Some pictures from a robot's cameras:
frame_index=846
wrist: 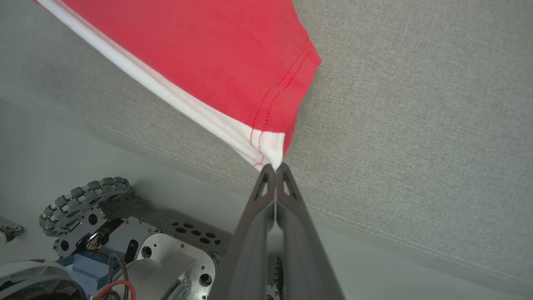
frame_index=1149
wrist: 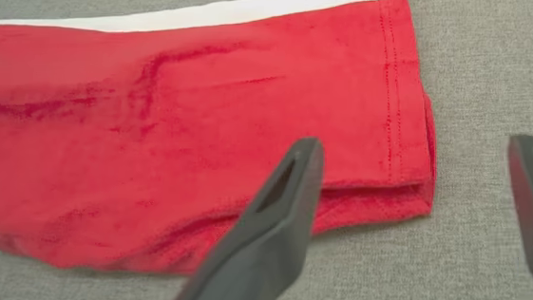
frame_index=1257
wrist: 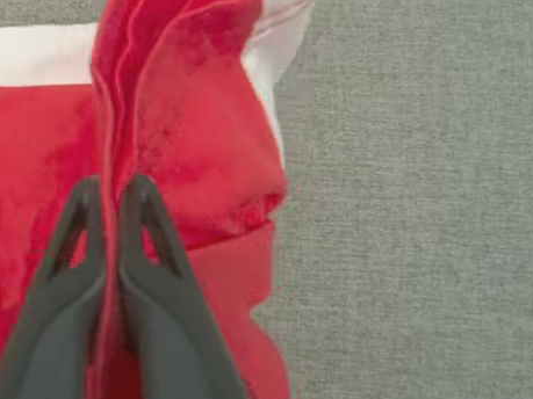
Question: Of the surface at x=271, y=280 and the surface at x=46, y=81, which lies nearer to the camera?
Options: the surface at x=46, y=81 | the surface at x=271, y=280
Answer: the surface at x=46, y=81

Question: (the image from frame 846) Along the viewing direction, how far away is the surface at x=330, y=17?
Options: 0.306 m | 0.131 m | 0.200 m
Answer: 0.200 m

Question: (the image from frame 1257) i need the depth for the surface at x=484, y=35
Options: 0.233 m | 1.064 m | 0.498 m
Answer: 0.233 m

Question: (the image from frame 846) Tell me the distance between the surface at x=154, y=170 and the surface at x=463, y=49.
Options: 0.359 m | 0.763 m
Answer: 0.359 m

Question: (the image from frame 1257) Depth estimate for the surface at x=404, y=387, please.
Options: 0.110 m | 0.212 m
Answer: 0.212 m

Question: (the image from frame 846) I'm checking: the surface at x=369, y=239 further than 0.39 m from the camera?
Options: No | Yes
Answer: No

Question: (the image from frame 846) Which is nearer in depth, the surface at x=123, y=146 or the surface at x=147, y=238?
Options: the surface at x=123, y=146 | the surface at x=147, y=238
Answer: the surface at x=147, y=238

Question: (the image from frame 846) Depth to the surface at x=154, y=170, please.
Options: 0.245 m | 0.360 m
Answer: 0.245 m

